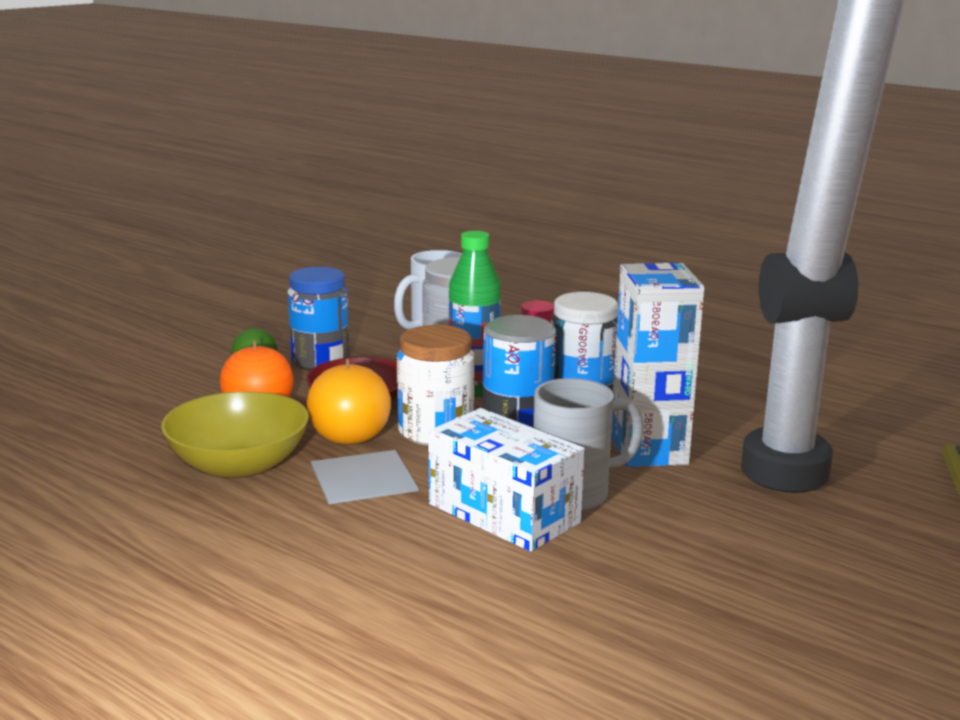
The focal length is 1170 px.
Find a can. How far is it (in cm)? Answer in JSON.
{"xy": [516, 365], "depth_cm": 117.7}
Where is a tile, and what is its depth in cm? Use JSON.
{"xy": [363, 476], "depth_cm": 111.7}
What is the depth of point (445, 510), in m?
1.060
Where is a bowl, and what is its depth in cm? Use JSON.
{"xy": [235, 430], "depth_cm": 118.4}
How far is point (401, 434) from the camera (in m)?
1.211
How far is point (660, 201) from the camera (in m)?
2.156
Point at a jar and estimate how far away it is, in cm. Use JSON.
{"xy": [318, 316], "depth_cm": 133.8}
